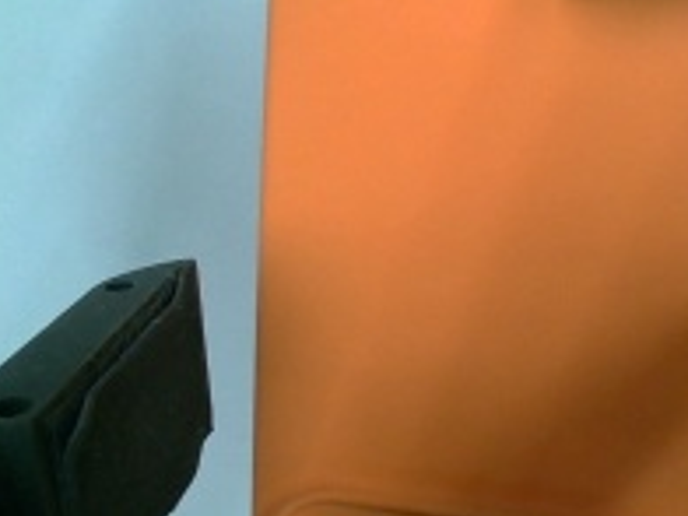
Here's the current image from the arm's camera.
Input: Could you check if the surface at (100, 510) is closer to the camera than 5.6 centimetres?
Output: No.
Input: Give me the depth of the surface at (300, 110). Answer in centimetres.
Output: Close to 10.6 centimetres.
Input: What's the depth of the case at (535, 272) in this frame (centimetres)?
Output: 9.8 centimetres from the camera.
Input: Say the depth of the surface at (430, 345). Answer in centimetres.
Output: The depth is 10.2 centimetres.
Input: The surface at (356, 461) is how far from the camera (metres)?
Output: Approximately 0.104 metres.
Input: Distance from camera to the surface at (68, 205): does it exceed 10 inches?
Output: No.
